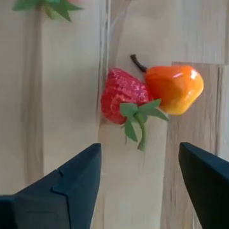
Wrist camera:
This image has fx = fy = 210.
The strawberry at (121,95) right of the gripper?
nope
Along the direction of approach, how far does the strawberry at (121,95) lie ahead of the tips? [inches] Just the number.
0.6
